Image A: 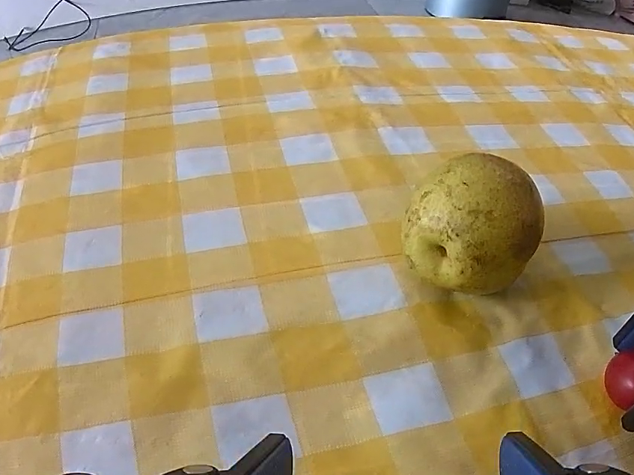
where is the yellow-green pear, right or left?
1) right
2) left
1)
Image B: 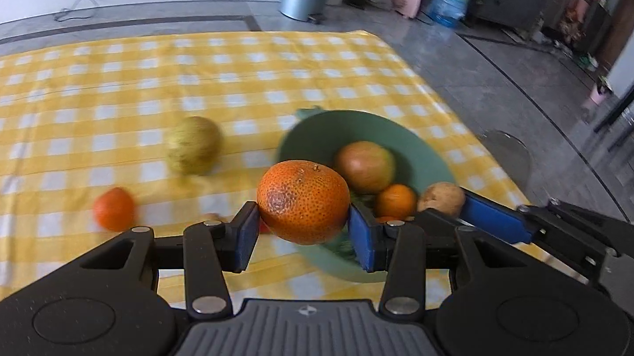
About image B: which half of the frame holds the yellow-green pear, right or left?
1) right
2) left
2)
